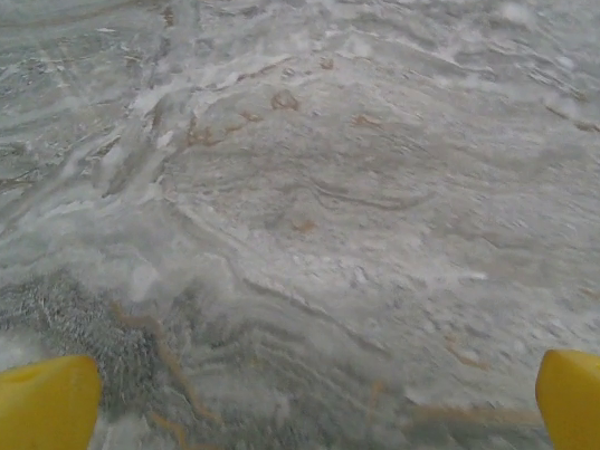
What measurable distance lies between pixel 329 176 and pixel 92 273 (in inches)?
4.08

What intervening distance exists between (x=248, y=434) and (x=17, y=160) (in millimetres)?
174

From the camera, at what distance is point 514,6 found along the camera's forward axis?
0.240 meters

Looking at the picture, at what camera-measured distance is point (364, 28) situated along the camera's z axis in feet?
0.795

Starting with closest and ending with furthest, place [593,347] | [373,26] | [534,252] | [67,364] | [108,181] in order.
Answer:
[67,364] < [593,347] < [534,252] < [108,181] < [373,26]

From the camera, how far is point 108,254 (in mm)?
179

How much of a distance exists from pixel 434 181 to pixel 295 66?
101 millimetres

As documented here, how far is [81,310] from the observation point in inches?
6.55

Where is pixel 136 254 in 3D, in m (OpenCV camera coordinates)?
(-0.066, 0.012, 0.178)

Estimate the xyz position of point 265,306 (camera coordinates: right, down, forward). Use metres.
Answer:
(-0.012, 0.029, 0.159)

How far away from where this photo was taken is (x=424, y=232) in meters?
0.168

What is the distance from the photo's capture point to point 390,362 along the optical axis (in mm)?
144

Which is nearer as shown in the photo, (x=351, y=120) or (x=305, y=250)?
(x=305, y=250)

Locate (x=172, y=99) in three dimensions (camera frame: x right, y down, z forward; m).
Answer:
(-0.066, -0.065, 0.226)

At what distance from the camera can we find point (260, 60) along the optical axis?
0.774 ft

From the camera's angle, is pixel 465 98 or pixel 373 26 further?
pixel 373 26

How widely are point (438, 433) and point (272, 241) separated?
0.088m

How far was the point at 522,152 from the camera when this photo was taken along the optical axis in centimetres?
18.4

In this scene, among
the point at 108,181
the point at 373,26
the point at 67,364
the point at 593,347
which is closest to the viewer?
the point at 67,364

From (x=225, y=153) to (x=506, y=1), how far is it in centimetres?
18.4

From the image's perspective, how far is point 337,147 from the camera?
196mm

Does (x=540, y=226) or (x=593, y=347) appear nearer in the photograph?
(x=593, y=347)

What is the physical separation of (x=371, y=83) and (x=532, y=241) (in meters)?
0.108
